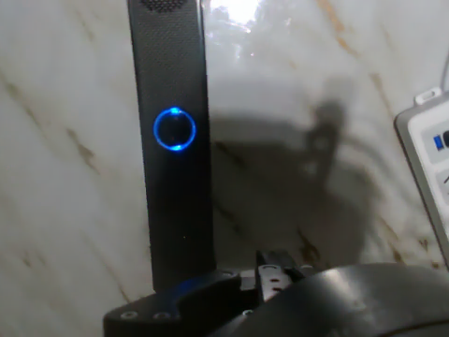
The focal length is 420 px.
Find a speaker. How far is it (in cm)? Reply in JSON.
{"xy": [166, 20], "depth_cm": 33.8}
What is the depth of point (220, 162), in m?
0.42
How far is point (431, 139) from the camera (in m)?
0.38
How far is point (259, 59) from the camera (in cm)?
39.5
